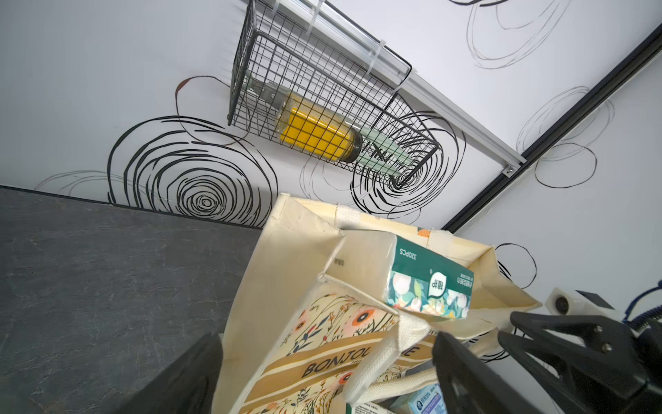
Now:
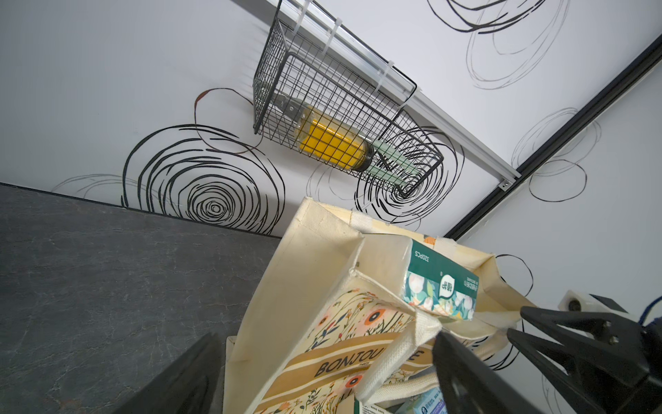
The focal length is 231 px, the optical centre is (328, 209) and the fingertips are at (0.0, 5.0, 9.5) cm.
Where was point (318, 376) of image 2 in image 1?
[306, 376]
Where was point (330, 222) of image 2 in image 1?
[309, 220]
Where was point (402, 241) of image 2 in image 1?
[386, 239]
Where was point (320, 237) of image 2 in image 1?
[299, 235]
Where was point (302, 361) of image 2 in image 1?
[284, 364]
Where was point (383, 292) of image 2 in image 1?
[361, 295]
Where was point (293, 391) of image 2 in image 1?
[279, 392]
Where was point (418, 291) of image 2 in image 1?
[404, 291]
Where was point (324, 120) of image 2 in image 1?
[304, 108]
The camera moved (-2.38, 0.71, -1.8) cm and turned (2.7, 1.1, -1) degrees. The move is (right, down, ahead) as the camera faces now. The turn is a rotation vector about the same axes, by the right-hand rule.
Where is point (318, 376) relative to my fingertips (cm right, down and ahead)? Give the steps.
Same point in image 1: (306, 376)
Lens distortion: small
Without the rotation = (306, 376) rotated by (-2.7, -1.1, 1) degrees = (298, 393)
Parallax in x = 298 - 318 = -20 px
Pixels from centre = 298 - 328 = -30 px
Depth = (focal length * move right - pixels from centre * move ahead) / parallax = (231 * (-2.38) - (-30) * (-1.8)) / (-20) = (-549.78 - 54) / (-20) = -603.78 / (-20) = 30.2 cm
Right of the camera ~ -1.4 cm
Down from the camera ~ 20.4 cm
Offset = (right, down, depth) - fingertips = (-1.4, 20.4, 30.2) - (0.0, 5.0, 9.5) = (-1.4, 15.4, 20.7) cm
If I closed now, would that point be between the fingertips? no
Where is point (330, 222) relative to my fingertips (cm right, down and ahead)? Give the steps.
Same point in image 1: (309, 220)
Lens distortion: small
Without the rotation = (309, 220) rotated by (-2.7, -1.1, 1) degrees = (304, 231)
Parallax in x = 304 - 330 = -26 px
Pixels from centre = 304 - 328 = -24 px
Depth = (focal length * move right - pixels from centre * move ahead) / parallax = (231 * (-2.38) - (-24) * (-1.8)) / (-26) = (-549.78 - 43.2) / (-26) = -592.98 / (-26) = 22.8 cm
Right of the camera = (x - centre x) * depth / focal length = (330 - 328) * 22.8 / 231 = 0.2 cm
Down from the camera = (y - centre y) * depth / focal length = (222 - 209) * 22.8 / 231 = 1.3 cm
Offset = (right, down, depth) - fingertips = (0.2, 1.3, 22.8) - (0.0, 5.0, 9.5) = (0.2, -3.7, 13.3) cm
If I closed now, would that point be between the fingertips? no
